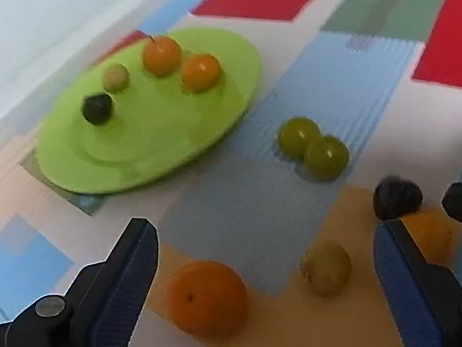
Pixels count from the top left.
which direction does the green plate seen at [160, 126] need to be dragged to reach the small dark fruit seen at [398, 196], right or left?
Right
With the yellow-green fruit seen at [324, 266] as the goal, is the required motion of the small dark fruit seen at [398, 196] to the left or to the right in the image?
Left
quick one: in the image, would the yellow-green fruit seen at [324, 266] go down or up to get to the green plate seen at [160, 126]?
Up
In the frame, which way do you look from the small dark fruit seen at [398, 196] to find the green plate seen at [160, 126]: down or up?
Up
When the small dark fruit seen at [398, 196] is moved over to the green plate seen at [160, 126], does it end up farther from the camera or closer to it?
Farther
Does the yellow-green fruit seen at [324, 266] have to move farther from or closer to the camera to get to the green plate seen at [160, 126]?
Farther
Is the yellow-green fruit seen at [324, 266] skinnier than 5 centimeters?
Yes
